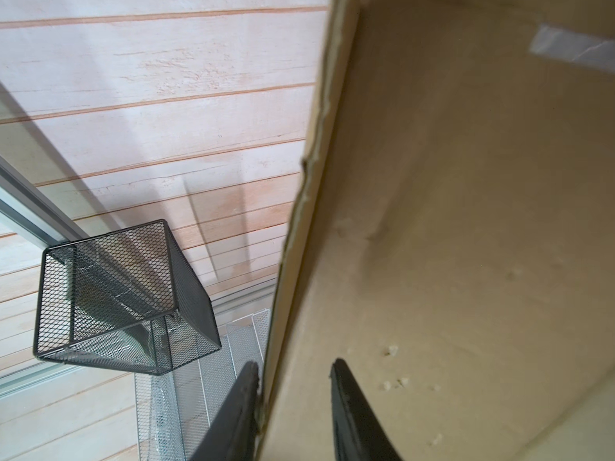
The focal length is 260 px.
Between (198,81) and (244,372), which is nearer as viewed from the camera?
(244,372)

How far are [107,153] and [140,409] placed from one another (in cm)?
54.0

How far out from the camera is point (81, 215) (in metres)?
0.327

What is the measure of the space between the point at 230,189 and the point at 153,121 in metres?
0.144

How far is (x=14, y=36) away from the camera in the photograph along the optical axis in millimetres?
174

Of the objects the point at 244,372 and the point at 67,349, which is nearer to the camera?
the point at 244,372

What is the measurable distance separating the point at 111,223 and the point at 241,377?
38.0cm

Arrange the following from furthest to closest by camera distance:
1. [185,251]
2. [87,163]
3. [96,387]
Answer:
[96,387] → [185,251] → [87,163]

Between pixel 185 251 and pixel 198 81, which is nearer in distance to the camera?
pixel 198 81

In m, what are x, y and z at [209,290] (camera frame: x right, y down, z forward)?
(-0.253, 0.143, 0.664)

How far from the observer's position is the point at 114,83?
0.223 meters

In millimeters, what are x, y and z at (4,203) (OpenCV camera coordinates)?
(-277, -23, 224)

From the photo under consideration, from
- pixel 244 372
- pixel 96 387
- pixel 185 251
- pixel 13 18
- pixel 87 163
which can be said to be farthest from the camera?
pixel 96 387

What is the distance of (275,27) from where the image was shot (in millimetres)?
236

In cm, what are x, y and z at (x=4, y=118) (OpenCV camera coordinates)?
(-26.3, -9.1, 21.1)

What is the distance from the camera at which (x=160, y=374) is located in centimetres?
50.8

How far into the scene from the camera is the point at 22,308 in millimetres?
422

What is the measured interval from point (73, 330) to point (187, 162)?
205mm

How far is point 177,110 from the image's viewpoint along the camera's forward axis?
0.265 m

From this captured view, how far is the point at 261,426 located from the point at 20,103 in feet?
0.990

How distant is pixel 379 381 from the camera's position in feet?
0.529

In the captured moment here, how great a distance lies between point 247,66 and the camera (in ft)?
0.836

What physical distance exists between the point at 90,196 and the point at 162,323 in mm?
332
